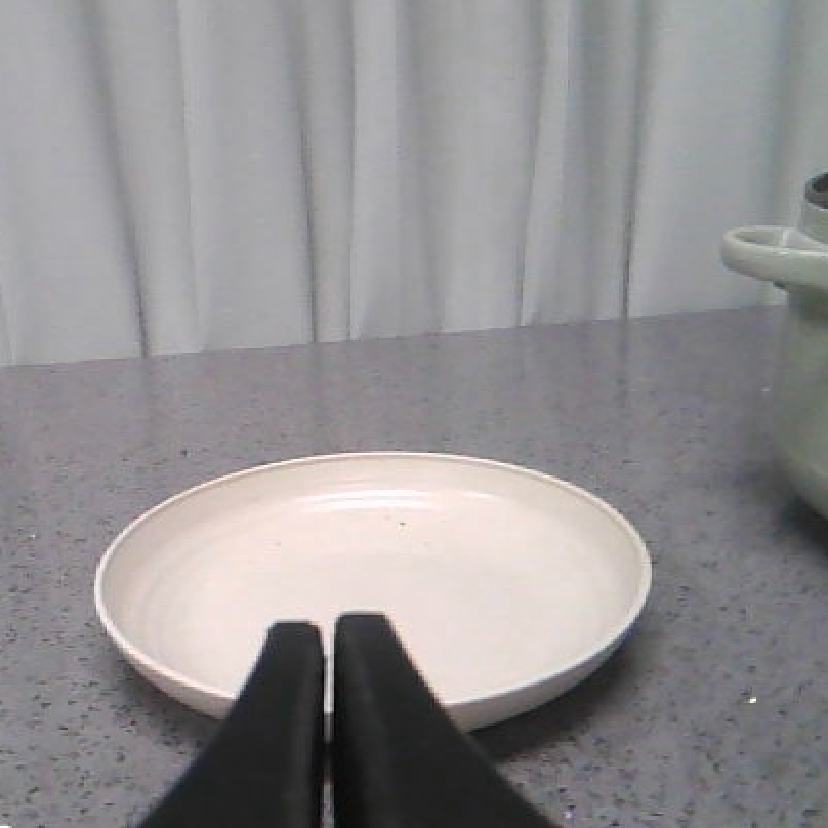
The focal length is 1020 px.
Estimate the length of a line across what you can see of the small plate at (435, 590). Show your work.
Actual span ≈ 18.9 cm
Endpoints: (97, 574), (644, 600)
Span in the image = sqrt((644 - 97)^2 + (600 - 574)^2) = 548 px
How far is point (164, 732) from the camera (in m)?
0.322
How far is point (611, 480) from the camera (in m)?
0.491
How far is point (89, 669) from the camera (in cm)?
36.0
